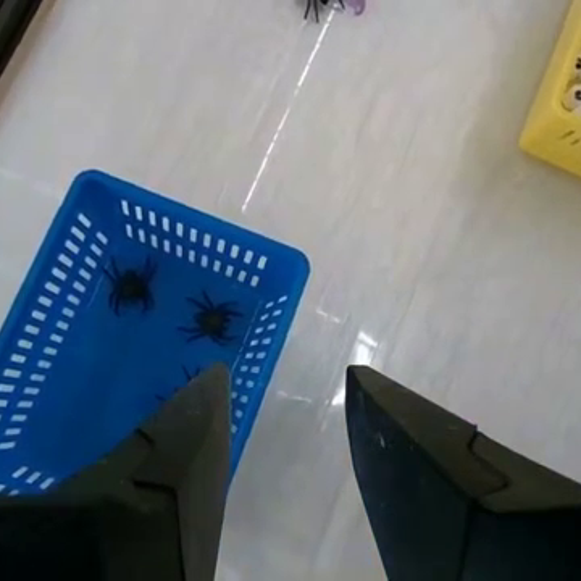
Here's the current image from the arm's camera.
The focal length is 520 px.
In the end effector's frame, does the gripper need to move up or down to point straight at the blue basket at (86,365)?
down
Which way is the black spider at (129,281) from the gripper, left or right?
left
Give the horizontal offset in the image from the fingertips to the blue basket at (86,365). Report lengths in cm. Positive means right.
-9.3
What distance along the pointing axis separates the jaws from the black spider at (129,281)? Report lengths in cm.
16.9
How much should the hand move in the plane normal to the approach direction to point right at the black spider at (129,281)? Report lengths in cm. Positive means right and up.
[-7.2, -3.3]
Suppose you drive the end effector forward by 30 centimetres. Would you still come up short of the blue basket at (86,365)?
no
